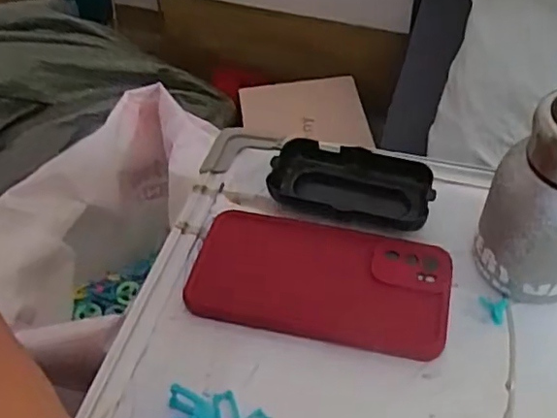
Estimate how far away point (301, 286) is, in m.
0.367
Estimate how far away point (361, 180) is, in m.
0.399
